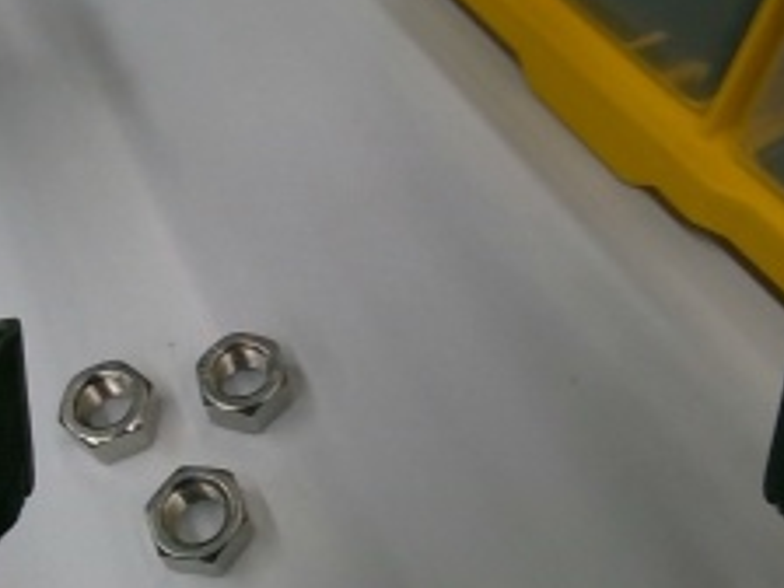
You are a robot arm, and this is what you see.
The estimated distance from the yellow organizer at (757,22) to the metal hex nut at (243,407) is 15 cm.
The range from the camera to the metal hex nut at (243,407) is 18 cm.
